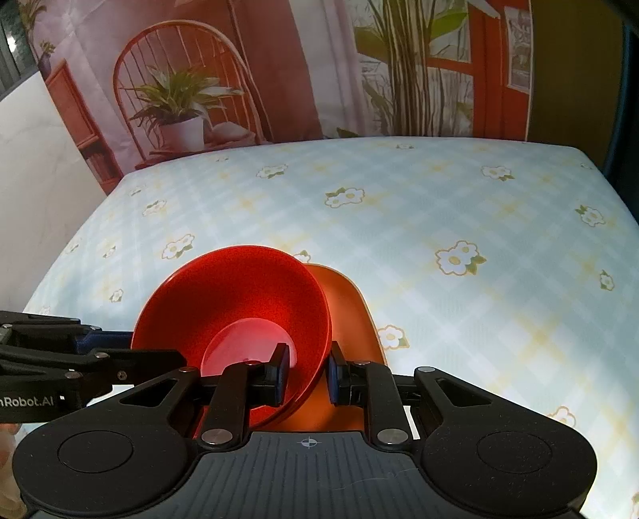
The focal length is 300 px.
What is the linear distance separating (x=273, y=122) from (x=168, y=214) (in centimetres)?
30.6

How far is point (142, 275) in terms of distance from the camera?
0.331 metres

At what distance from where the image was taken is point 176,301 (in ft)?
0.571

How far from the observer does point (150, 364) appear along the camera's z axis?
131 millimetres

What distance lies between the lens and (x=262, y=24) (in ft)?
1.247

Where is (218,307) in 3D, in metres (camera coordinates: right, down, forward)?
(-0.058, 0.018, 0.187)

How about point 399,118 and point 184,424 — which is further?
point 399,118

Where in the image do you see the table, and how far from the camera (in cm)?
[459,199], 29.4 cm

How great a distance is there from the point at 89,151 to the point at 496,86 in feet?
3.689

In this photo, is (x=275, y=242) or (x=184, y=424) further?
(x=275, y=242)

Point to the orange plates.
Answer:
[348, 303]

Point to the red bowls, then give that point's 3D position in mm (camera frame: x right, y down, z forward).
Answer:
[239,294], at (-43, 10, 187)

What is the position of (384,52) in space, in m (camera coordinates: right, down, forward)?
(0.127, -0.373, 0.375)

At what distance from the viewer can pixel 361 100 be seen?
0.464 m

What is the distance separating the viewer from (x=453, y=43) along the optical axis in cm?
31.5

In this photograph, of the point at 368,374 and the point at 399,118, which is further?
the point at 399,118

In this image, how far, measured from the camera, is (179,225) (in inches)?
15.01

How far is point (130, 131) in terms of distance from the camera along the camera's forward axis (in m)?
0.650

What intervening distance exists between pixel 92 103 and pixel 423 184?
89.5 cm

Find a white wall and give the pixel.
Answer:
(31,160)

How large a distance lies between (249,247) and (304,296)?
0.147ft
